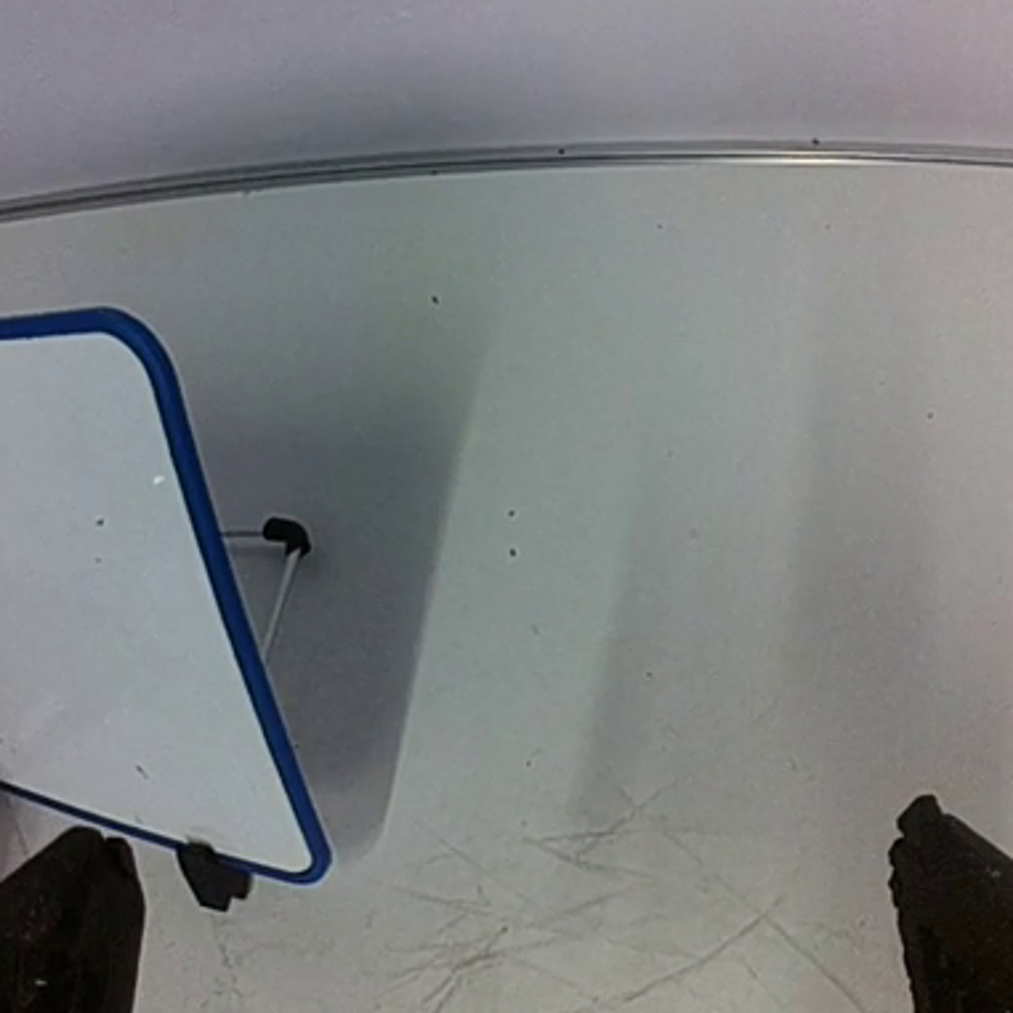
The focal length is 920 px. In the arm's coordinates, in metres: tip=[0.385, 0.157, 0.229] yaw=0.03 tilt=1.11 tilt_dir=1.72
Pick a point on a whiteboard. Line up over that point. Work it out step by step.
Whiteboard: pixel (9, 570)
Spot straight below the gripper: (681, 961)
Error right in the picture ≈ -0.197 m
Error up in the picture ≈ 0.110 m
Picture right, in the arm's axes = (cos(yaw), sin(yaw)) = (cos(0.03), sin(0.03)) = (1.000, 0.030)
Picture up, in the arm's axes = (-sin(yaw), cos(yaw)) = (-0.030, 1.000)
Move = error right × picture right + error up × picture up = -0.197 × (1.000, 0.030) + 0.110 × (-0.030, 1.000) = (-0.200, 0.104) m
New position = tip + move = (0.385, 0.157) + (-0.200, 0.104) = (0.185, 0.261) m
Length of the move = √((-0.200)² + 0.104²) = 0.225 m
Lined up already (within 0.02 m)? 0.225 ≥ 0.02, so no
